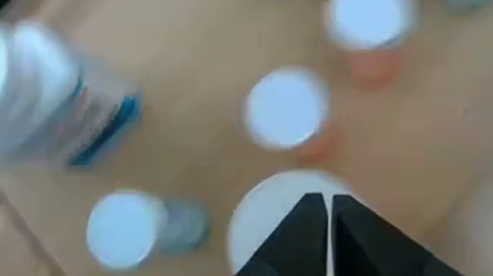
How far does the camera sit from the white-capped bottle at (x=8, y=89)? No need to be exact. Around 16 centimetres
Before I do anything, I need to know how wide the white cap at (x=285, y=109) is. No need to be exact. Around 3 centimetres
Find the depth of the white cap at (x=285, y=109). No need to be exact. Around 17 centimetres
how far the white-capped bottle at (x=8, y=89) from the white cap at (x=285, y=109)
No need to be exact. Around 9 centimetres
